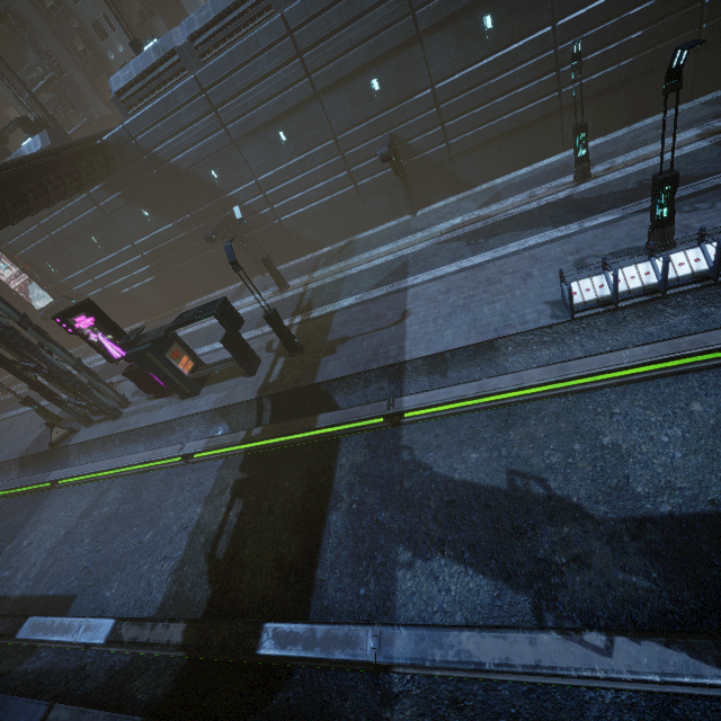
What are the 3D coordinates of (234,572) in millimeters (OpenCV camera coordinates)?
(-3912, 6613, 11227)

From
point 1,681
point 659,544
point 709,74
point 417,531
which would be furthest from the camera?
point 709,74

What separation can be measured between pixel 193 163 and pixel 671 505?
2852 cm

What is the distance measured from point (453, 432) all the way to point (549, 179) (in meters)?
15.7

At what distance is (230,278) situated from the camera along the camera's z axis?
29375 millimetres

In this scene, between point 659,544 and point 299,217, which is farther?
point 299,217

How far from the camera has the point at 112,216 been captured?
26.9 m

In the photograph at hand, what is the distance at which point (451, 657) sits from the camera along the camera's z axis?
6.98 meters

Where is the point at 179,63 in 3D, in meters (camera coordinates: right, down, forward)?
(-10.23, -16.79, 20.39)

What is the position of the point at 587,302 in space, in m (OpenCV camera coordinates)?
(7.11, -1.82, 11.29)

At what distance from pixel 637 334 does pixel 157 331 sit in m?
19.0

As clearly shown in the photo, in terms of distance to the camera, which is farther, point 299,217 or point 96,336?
point 299,217

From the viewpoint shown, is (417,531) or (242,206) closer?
(417,531)

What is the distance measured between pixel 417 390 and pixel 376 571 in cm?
609

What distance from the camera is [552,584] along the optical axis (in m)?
7.72

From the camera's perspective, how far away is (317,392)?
48.9ft

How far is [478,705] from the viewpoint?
673 cm

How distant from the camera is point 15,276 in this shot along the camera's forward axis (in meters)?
31.8

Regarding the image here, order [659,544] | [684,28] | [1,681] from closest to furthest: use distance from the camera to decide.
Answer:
[659,544] < [1,681] < [684,28]

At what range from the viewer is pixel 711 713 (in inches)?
222

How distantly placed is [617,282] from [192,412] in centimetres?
1764

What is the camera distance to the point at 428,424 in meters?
12.2

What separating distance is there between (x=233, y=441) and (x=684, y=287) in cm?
1620
